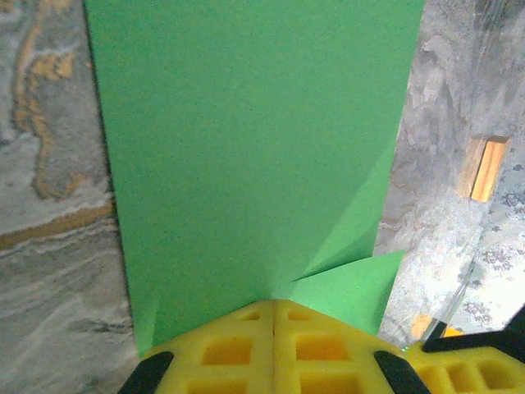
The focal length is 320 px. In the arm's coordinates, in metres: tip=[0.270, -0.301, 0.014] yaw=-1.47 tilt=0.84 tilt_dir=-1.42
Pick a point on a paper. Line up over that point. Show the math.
Paper: pixel (246, 148)
Where the gripper would land: (266, 315)
Error right in the image ≈ -0.007 m
Error up in the image ≈ 0.052 m
Image right, in the arm's axes = (cos(yaw), sin(yaw)) = (cos(-1.47), sin(-1.47)) = (0.101, -0.995)
Image up, in the arm's axes = (-sin(yaw), cos(yaw)) = (0.995, 0.101)
Move = error right × image right + error up × image up = -0.007 × (0.101, -0.995) + 0.052 × (0.995, 0.101) = (0.051, 0.012) m
New position = tip + move = (0.270, -0.301) + (0.051, 0.012) = (0.321, -0.289) m
Length of the move = √(0.051² + 0.012²) = 0.052 m
Lined up to begin with (within 0.02 m)? 0.052 ≥ 0.02, so no
